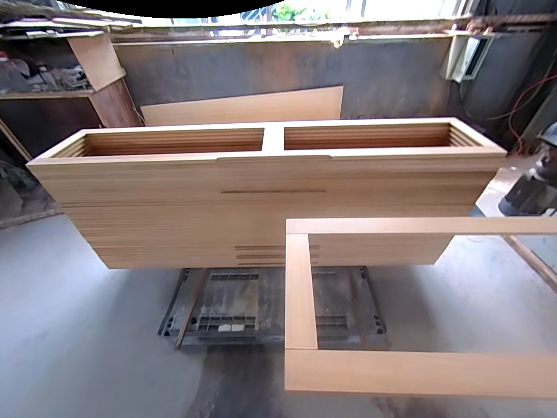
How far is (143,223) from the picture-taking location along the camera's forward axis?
1.39 m

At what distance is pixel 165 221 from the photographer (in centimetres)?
142.7

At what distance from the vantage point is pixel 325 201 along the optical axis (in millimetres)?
1103

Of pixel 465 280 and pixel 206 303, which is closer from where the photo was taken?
pixel 206 303

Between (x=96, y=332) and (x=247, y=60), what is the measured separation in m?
2.60

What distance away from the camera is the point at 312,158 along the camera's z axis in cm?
98.1

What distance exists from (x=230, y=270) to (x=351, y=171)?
0.94m

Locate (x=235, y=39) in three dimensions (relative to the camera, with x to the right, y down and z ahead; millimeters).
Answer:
(-427, -1673, 2322)

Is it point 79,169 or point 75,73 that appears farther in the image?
point 75,73

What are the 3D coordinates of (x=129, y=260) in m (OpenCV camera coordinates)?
(-0.925, 0.318, 1.461)

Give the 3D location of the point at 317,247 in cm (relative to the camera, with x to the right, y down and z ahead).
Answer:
(22.3, 21.7, 132.9)

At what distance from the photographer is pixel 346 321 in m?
1.23

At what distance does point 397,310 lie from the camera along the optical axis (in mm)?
1372

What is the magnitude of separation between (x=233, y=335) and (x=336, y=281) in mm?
644

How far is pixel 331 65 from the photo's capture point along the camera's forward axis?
2.40 metres

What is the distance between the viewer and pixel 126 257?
1.45 metres

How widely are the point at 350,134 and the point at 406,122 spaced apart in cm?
28.6

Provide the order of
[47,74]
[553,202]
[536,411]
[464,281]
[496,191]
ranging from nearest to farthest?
[536,411] → [553,202] → [464,281] → [47,74] → [496,191]

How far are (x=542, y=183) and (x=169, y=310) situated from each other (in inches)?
84.12

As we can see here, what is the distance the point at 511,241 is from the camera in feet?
5.71

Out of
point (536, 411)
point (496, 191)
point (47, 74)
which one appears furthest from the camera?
point (496, 191)

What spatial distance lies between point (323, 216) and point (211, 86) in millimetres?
2153

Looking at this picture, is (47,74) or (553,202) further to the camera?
(47,74)
